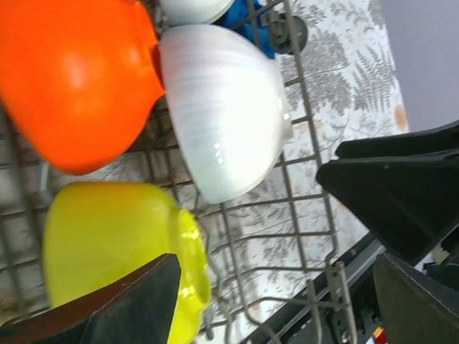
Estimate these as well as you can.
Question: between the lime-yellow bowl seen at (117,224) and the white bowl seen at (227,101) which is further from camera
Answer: The white bowl, it's more distant.

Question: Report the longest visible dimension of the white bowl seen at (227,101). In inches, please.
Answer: I'd put the white bowl seen at (227,101) at 4 inches.

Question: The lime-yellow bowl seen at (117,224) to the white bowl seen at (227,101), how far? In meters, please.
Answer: The distance is about 0.09 meters.

